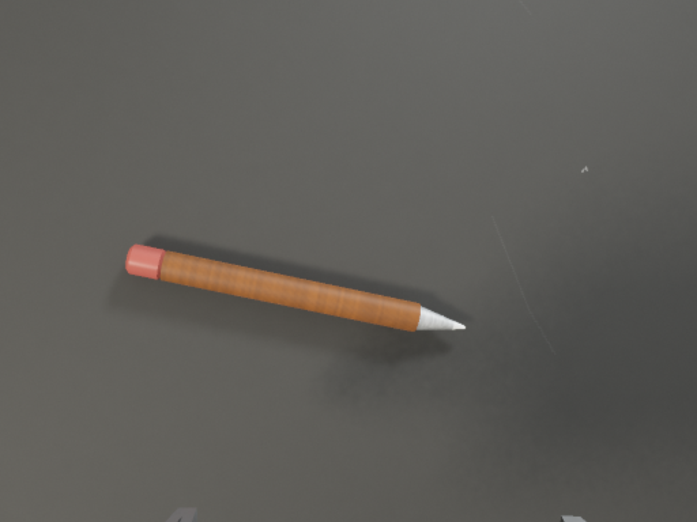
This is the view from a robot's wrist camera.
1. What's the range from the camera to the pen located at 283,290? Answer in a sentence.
The pen located at 283,290 has a depth from the camera of 17.7 cm.
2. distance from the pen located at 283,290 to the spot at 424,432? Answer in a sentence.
The vector from the pen located at 283,290 to the spot at 424,432 has a length of 6.2 cm.
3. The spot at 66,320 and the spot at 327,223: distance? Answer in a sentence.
In the real scene, the spot at 66,320 and the spot at 327,223 are separated by 8.4 cm, point to point.
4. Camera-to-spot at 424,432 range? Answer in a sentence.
The spot at 424,432 is at a depth of 18.7 cm.
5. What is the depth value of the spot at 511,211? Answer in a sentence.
The distance from the camera to the spot at 511,211 is 20.1 cm.
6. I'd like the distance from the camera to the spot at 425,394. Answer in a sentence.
The distance between the lens and the spot at 425,394 is 18.9 cm.
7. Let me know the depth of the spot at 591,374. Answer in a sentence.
The spot at 591,374 lies at roughly 19.8 cm from the camera.
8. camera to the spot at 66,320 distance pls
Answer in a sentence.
The distance from the camera to the spot at 66,320 is 17.5 cm.
